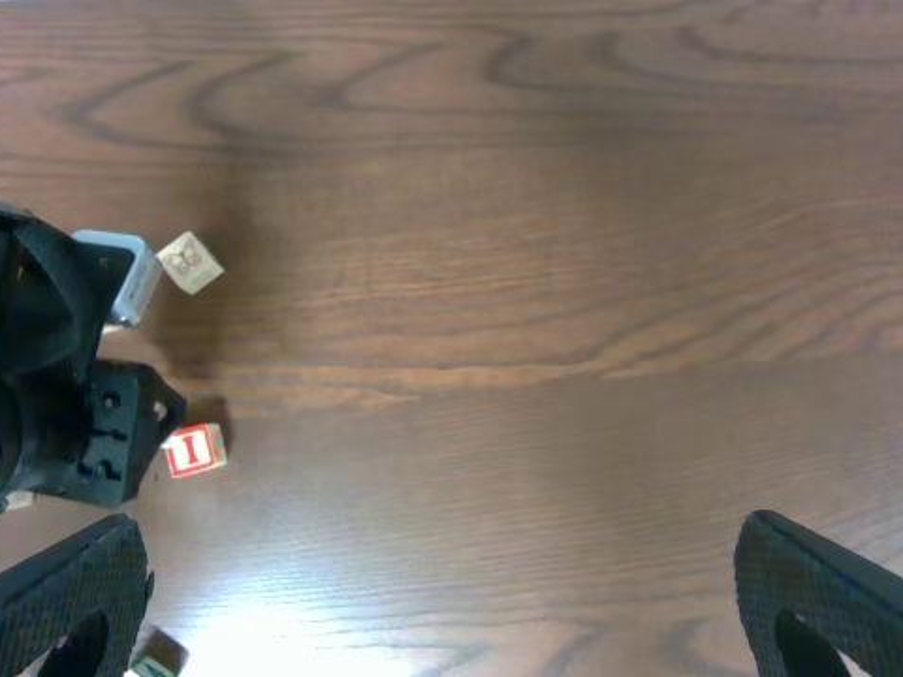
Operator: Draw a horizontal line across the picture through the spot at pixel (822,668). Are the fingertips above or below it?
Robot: above
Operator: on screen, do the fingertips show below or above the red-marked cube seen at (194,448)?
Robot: below
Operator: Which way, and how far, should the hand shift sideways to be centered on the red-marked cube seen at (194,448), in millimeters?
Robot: left 163 millimeters
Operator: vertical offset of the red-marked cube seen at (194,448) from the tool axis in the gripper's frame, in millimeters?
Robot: down 170 millimeters
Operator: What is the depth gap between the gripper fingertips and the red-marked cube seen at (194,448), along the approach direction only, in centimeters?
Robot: approximately 27 centimeters
